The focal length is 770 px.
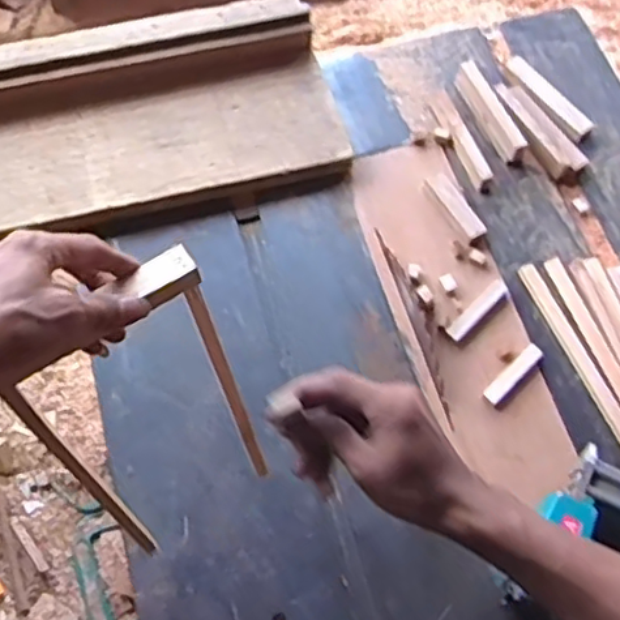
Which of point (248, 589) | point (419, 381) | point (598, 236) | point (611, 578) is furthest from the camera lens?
point (598, 236)

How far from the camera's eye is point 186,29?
37.22 inches

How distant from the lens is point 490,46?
103.7 centimetres

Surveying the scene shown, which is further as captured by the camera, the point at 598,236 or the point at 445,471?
the point at 598,236

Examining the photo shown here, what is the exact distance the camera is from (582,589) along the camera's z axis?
0.443 meters

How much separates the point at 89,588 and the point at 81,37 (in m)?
0.925

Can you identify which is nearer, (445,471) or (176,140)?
(445,471)

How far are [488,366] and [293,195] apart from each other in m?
0.312

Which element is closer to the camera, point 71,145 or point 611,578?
point 611,578

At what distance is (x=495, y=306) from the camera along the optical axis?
0.849 m

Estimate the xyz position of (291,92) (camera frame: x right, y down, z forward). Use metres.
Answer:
(-0.022, -0.266, 0.954)

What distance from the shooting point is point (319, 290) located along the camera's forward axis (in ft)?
2.815

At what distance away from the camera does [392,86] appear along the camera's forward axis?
3.271 ft

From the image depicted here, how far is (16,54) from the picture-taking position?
91.8cm

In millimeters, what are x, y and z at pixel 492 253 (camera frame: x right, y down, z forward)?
(209, -64, 882)

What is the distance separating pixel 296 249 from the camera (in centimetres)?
87.9

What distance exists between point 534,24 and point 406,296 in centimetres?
47.2

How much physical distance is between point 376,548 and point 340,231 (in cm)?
35.5

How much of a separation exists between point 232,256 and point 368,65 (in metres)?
0.327

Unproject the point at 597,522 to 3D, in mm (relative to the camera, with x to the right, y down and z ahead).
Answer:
(266, 197, 705)

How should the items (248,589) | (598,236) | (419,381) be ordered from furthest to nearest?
(598,236) > (419,381) > (248,589)

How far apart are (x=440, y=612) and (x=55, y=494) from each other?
0.897 metres

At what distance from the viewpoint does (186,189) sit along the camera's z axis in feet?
2.881
